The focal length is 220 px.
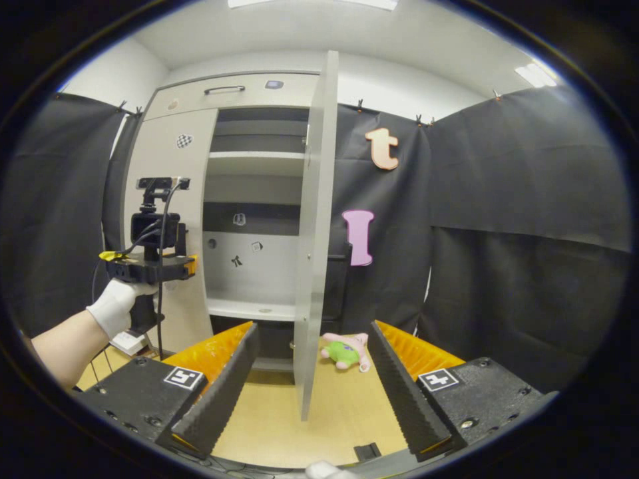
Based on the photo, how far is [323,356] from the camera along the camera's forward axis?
79.0cm

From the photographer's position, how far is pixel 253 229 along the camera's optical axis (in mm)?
794

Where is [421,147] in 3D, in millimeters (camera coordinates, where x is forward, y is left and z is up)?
(1126, -652, 666)

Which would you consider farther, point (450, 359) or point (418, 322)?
point (418, 322)

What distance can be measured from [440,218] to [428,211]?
10.6 cm

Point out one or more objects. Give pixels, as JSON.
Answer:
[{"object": "wooden floor", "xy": [284, 418]}]

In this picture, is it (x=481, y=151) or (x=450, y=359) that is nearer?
(x=450, y=359)

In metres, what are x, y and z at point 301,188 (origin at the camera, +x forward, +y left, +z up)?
(0.802, 0.070, 0.224)

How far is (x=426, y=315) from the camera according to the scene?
1.14 meters

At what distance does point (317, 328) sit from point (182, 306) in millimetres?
424

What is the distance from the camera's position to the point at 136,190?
381mm

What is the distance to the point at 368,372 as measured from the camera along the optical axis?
708 millimetres

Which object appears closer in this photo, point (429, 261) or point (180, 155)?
point (180, 155)

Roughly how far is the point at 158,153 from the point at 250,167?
28.6 cm

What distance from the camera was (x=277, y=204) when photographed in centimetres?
79.7

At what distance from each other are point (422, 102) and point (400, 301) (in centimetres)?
161.1

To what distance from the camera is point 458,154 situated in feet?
2.96

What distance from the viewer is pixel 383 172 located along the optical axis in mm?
1093
